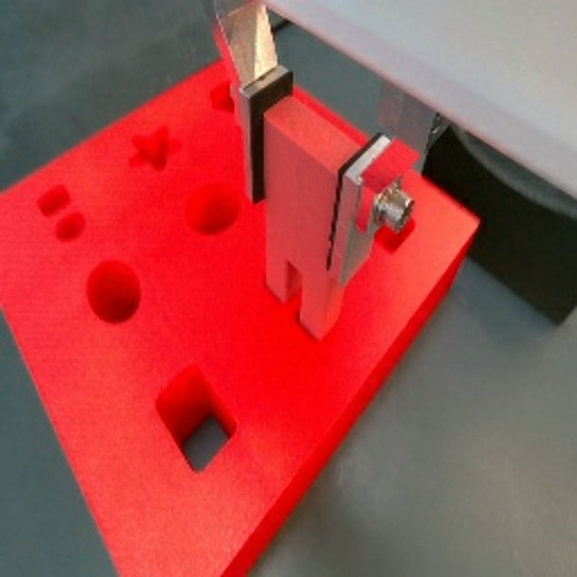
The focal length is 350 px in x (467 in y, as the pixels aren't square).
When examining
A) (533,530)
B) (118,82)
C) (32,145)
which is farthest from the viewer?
(118,82)

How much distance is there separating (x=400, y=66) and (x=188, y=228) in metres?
0.161

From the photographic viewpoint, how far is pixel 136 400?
0.162 metres

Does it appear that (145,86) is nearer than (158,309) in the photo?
No

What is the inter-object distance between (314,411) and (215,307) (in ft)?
0.215

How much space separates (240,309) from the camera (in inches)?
7.23

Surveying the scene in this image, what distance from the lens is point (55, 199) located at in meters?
0.233

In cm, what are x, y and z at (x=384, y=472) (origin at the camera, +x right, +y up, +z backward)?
(5.6, -7.5, -19.3)

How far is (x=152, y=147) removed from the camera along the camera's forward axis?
0.253 metres

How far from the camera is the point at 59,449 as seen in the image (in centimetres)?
20.2

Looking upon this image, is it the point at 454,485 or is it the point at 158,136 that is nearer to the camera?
the point at 454,485

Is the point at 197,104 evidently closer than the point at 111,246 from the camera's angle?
No

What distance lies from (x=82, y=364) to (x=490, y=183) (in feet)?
0.808

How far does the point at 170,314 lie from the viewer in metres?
0.183

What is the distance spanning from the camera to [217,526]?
0.138 m

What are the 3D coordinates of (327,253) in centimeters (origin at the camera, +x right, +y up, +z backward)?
(1.8, 1.1, -13.5)

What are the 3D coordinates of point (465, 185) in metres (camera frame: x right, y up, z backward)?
(0.122, 0.052, -0.233)

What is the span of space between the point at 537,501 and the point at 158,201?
0.250 metres

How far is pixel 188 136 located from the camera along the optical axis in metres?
0.253

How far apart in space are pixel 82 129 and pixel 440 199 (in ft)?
1.018

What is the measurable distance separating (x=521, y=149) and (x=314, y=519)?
163 millimetres

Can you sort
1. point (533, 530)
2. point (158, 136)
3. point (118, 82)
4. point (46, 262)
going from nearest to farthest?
point (533, 530), point (46, 262), point (158, 136), point (118, 82)

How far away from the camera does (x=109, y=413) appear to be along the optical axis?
159mm
